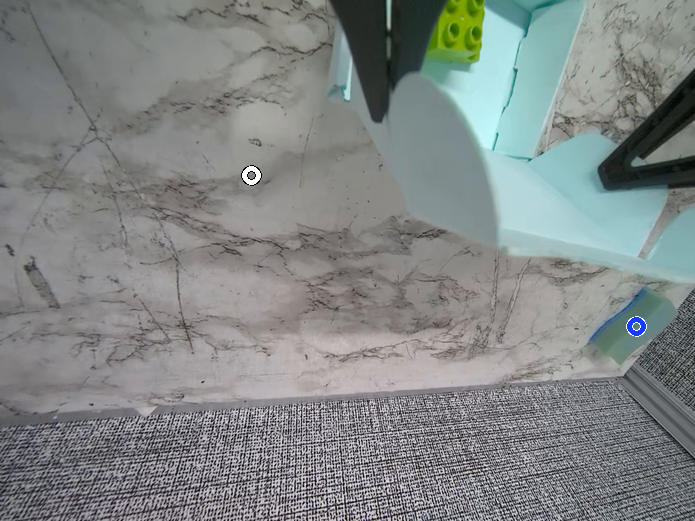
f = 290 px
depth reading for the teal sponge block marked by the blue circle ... 37.1 cm
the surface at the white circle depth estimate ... 24.8 cm
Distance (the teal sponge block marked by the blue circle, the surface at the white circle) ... 53.7 cm
